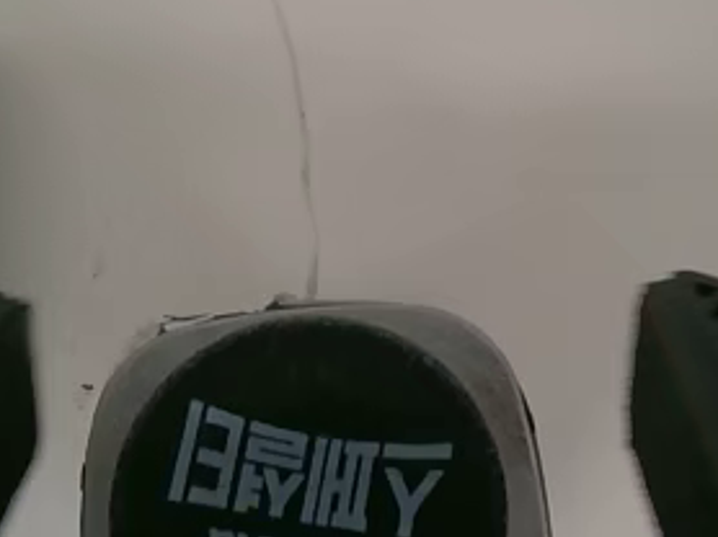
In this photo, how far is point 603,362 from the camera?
27.1 centimetres

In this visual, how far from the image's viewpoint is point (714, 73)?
29.7 cm

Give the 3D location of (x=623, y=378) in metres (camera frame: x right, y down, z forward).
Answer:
(0.071, 0.029, 0.270)

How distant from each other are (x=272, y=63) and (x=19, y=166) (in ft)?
0.25

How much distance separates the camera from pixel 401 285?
275 millimetres

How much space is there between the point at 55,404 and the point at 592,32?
185mm

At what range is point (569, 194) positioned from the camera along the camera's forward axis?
0.28m

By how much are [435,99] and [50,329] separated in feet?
0.41

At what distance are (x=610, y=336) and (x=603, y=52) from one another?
0.284 ft

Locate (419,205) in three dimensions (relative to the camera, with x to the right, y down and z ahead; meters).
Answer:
(0.017, -0.018, 0.281)

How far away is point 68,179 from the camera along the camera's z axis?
0.916 feet

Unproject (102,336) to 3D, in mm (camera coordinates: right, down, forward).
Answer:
(-67, 18, 268)

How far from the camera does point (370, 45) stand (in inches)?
11.59

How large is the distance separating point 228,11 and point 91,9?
0.04m

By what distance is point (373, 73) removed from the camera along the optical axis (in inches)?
11.48

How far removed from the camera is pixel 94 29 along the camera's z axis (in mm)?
292

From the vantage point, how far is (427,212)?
0.921 ft

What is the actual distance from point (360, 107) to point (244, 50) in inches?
1.50
